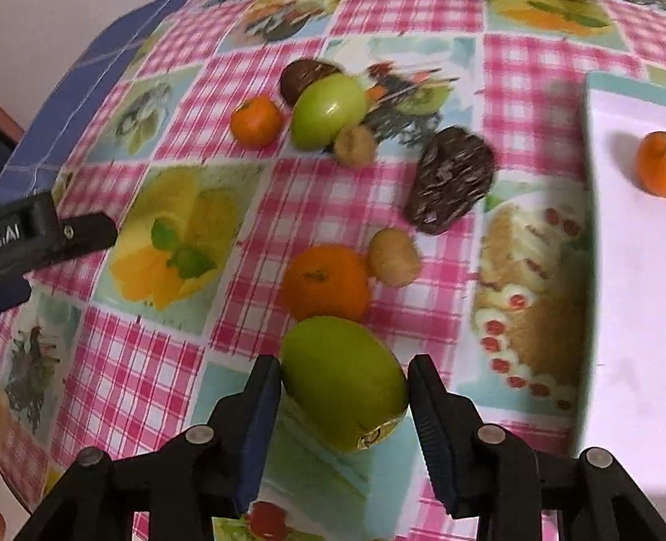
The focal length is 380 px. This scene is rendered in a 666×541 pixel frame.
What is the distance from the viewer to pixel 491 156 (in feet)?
0.530

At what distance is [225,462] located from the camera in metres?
0.074

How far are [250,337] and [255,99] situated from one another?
150mm

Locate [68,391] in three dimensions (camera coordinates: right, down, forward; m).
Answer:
(-0.196, 0.089, 0.215)

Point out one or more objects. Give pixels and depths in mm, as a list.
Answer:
- dark wrinkled fruit [451,179]: 163 mm
- green fruit [344,382]: 109 mm
- dark round fruit [303,78]: 217 mm
- small brown fruit [393,257]: 161 mm
- checked tablecloth [422,14]: 246 mm

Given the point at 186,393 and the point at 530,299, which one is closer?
the point at 530,299

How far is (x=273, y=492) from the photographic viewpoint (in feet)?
0.501

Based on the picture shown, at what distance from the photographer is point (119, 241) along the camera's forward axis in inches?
9.90

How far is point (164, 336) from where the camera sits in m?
0.205

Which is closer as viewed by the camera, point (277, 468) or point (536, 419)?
point (536, 419)

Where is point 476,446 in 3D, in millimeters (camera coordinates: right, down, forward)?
(32, 40, 74)

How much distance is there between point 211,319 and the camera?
200 mm

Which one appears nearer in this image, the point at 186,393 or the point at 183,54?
the point at 186,393

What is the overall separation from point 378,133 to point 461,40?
107mm

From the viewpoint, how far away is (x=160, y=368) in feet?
0.647

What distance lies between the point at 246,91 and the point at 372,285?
20.0cm

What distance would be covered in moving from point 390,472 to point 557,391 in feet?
0.269

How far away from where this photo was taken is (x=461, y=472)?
69mm
